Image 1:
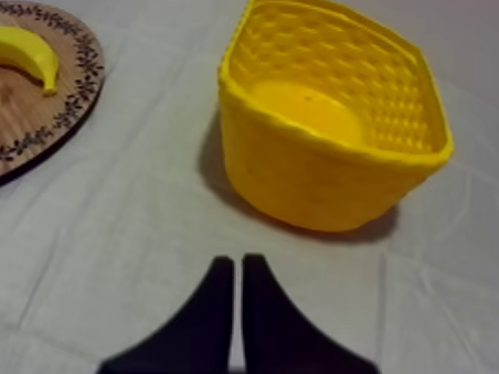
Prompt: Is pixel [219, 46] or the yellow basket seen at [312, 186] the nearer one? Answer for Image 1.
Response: The yellow basket seen at [312, 186]

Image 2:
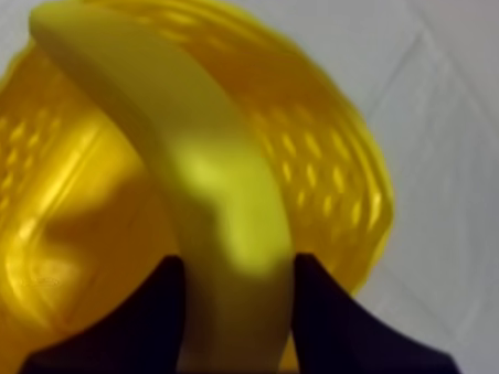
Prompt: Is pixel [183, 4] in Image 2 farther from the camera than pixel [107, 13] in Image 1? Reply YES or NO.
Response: NO

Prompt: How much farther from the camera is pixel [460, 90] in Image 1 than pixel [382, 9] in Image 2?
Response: 0.286 m

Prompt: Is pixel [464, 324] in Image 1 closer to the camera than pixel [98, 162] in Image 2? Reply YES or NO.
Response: NO

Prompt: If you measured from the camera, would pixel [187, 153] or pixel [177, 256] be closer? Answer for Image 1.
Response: Pixel [177, 256]

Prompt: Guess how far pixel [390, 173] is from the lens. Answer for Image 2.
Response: 0.324 m

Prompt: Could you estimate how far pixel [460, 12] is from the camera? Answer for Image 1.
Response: 0.536 m

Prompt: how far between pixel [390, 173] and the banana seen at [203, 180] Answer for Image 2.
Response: 0.241 m

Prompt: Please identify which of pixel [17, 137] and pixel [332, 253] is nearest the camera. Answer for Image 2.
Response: Pixel [17, 137]

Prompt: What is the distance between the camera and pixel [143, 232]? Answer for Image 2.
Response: 0.258 m

